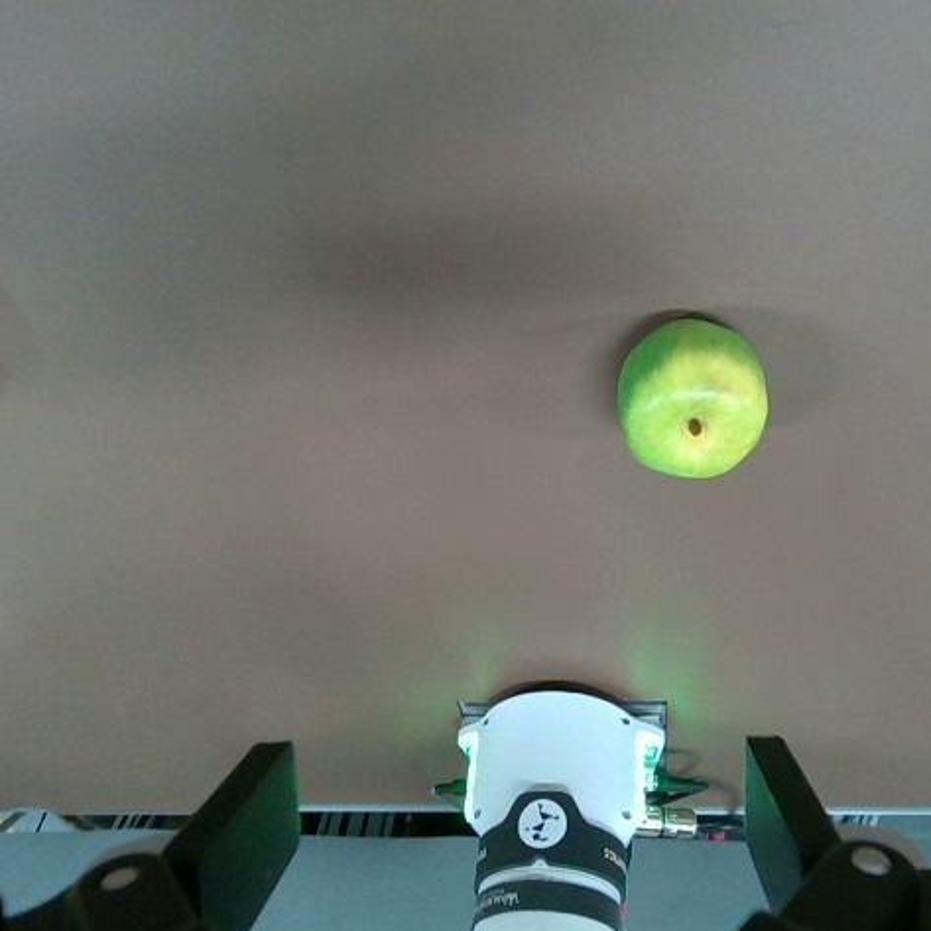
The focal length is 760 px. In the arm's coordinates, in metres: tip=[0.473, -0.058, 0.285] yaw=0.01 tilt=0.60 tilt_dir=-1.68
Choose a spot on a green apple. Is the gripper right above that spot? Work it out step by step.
Green apple: at (691, 378)
Where the gripper would land: (587, 216)
Offset right in the picture: about 0.054 m
Offset up in the picture: about -0.060 m
Picture right, in the arm's axes = (cos(yaw), sin(yaw)) = (cos(0.01), sin(0.01)) = (1.000, 0.010)
Picture up, in the arm's axes = (-sin(yaw), cos(yaw)) = (-0.010, 1.000)
Move = offset right * picture right + offset up * picture up = 0.054 * (1.000, 0.010) + (-0.060) * (-0.010, 1.000) = (0.055, -0.059) m
Target = tip + move = (0.473, -0.058) + (0.055, -0.059) = (0.528, -0.117) m
Length of the move = sqrt(0.055^2 + (-0.059)^2) = 0.081 m
Lined up (within 0.02 m)? 0.081 >= 0.02, so no
